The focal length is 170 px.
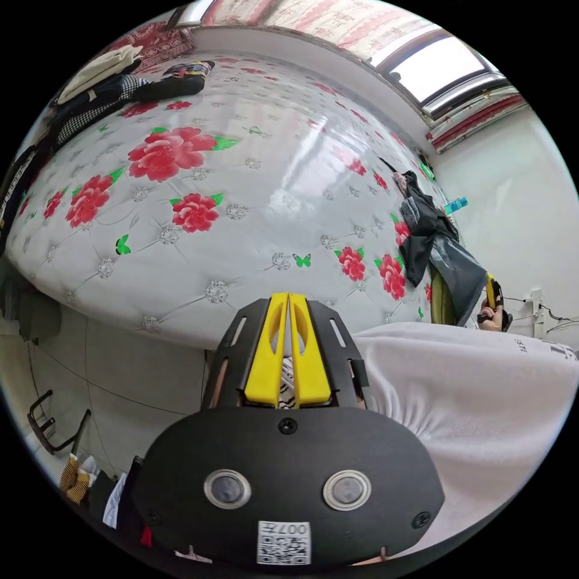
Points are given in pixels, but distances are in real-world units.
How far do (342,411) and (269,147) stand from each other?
49.8 centimetres

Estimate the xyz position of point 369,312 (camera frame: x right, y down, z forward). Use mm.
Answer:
(180, 42, 365)

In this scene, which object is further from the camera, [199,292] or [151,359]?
[151,359]

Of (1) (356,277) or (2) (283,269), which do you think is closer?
(2) (283,269)

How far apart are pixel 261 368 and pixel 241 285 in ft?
0.659

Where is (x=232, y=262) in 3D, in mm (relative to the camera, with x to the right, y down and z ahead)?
(-92, -49, 255)

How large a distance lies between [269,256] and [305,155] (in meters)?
0.338

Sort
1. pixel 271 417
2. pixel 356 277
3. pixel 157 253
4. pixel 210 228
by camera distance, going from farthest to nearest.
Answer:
pixel 356 277 → pixel 210 228 → pixel 157 253 → pixel 271 417

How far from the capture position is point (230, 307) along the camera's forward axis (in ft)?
0.796

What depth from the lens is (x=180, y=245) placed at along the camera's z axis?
0.223 meters

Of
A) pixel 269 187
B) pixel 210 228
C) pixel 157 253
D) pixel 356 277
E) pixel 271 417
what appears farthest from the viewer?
pixel 356 277

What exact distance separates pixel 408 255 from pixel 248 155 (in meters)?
0.542

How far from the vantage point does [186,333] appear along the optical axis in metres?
0.221

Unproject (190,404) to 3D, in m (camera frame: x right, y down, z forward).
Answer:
(-0.608, 0.666, 0.782)

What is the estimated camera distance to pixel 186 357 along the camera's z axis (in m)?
0.833

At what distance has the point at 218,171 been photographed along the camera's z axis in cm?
26.6

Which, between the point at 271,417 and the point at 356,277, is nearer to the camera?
the point at 271,417

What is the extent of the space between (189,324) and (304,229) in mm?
268

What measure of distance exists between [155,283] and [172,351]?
2.773 feet

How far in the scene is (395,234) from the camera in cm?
48.6

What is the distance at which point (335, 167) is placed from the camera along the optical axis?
41.7cm

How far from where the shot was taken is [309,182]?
0.358m

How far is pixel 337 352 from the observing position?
0.078 metres
